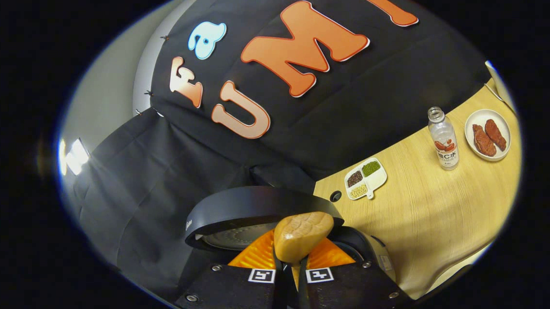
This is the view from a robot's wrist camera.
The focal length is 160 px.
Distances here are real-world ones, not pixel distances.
Q1. Let me check the distance from point (192, 198) to point (299, 228). Reply in plain English.
A1. About 0.885 meters.

Q2. Compared with point (272, 237), is point (208, 111) closer to the camera? Answer yes or no.
A2. No.

Q3. Depth check: which is nearer the camera, point (390, 164) or point (299, 228)? Reply in plain English.
A3. Point (299, 228) is closest.

Q4. Find the depth of point (259, 147). Reply in plain English.
A4. It's 0.954 meters away.

Q5. Say whether point (192, 198) sits closer to the lens than point (355, 200) does. Answer yes or no.
A5. No.

